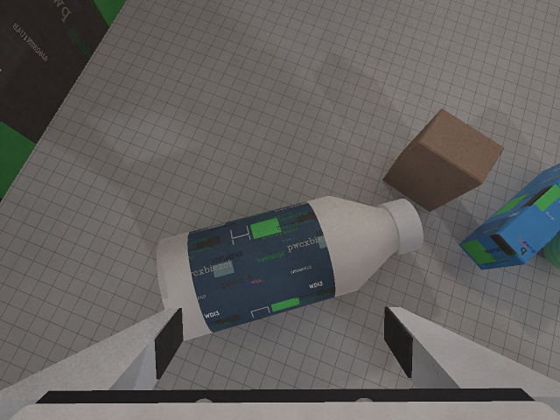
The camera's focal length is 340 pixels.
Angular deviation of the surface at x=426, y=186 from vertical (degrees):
0
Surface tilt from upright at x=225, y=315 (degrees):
41
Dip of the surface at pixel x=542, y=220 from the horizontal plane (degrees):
0
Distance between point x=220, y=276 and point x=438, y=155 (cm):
12.2
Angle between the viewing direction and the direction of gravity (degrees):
15
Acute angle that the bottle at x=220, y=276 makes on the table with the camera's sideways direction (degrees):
16
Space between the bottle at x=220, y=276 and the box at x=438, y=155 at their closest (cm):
1.7
